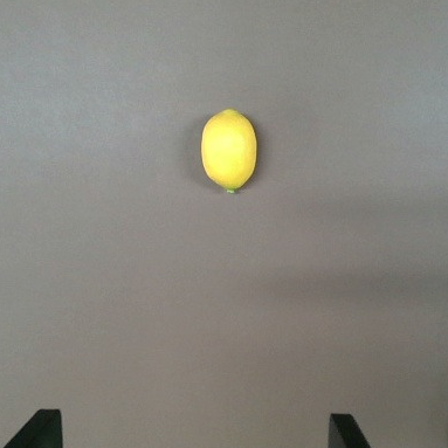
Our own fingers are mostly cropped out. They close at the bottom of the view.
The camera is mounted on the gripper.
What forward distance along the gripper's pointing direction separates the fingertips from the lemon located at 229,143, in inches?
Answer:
13.2
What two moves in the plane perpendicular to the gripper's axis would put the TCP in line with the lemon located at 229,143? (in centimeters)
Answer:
right 1.5 and up 16.3
